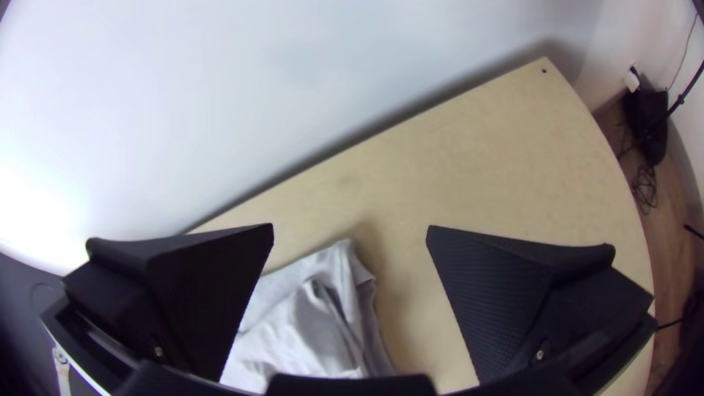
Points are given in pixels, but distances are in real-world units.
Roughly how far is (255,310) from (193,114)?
257 mm

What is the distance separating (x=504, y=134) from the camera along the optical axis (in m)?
0.234

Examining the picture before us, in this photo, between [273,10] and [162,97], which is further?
[162,97]

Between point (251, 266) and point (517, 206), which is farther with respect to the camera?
point (517, 206)

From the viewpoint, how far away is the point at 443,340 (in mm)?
195

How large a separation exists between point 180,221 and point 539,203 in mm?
599

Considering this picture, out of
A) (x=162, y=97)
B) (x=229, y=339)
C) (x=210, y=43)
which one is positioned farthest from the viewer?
(x=162, y=97)

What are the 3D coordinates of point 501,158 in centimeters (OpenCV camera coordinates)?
(15.7, -0.9, 22.8)

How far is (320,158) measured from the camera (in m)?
0.383

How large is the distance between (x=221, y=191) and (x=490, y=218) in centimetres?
39.4

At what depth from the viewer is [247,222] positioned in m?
0.348

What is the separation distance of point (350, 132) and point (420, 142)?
112 mm

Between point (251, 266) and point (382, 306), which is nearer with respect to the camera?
point (251, 266)

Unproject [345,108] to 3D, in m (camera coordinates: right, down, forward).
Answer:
(-0.007, -0.073, 0.306)

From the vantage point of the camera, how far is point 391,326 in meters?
0.221

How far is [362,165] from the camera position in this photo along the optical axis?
11.65 inches

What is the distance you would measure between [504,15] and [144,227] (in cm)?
74.5

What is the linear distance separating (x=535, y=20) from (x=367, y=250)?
378 millimetres

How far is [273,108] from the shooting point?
271mm

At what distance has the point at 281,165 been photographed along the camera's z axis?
1.221 ft

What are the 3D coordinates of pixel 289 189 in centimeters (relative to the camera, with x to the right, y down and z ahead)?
(-8.3, 3.0, 33.4)

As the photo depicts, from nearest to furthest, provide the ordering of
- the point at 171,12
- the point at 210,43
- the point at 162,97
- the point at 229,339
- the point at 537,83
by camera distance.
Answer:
the point at 229,339 < the point at 171,12 < the point at 210,43 < the point at 162,97 < the point at 537,83

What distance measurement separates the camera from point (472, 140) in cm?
24.8
